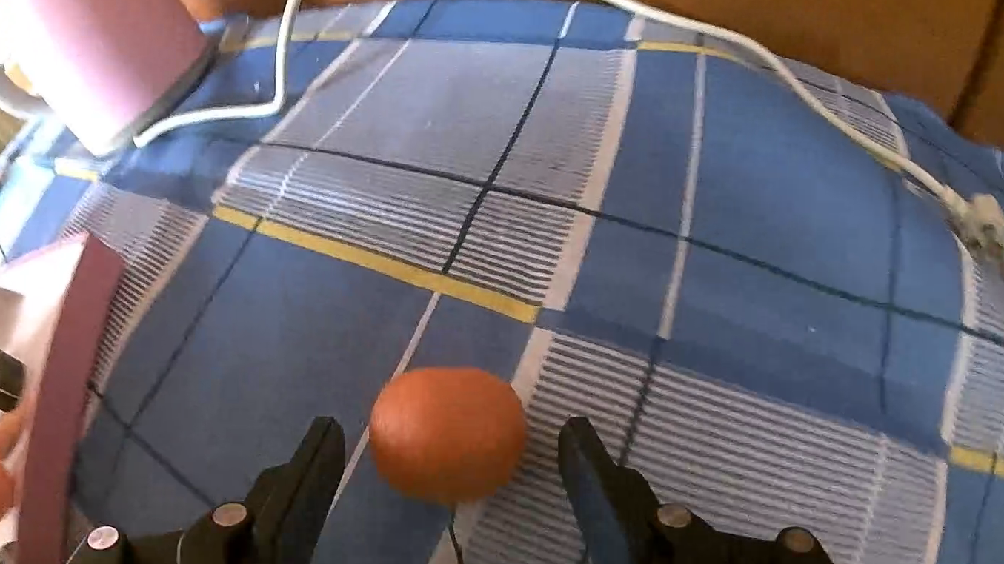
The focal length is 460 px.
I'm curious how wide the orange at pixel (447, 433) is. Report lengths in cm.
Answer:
My estimate is 3.8 centimeters.
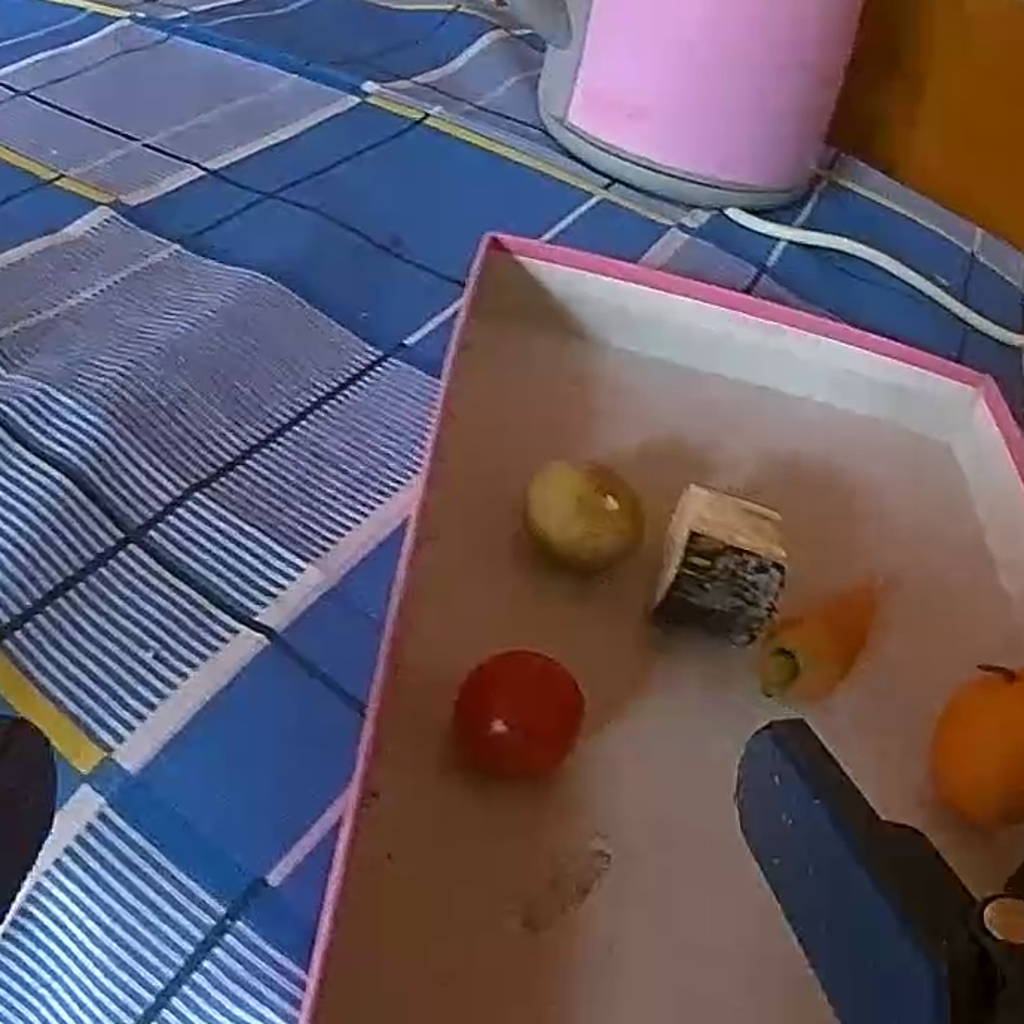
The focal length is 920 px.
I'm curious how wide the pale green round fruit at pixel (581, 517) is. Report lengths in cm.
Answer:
My estimate is 2.9 centimeters.
